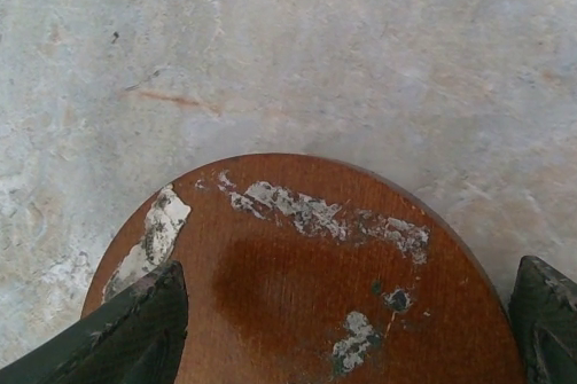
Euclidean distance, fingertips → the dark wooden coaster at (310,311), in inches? About 0.4 in
